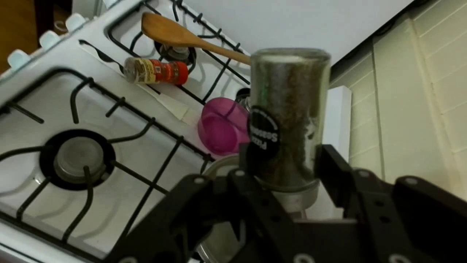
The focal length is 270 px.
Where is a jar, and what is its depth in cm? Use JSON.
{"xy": [288, 106], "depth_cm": 13.3}
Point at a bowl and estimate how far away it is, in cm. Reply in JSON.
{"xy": [219, 161], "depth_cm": 38.2}
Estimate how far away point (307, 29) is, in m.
0.681
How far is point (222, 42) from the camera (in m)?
0.690
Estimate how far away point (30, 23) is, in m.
1.437
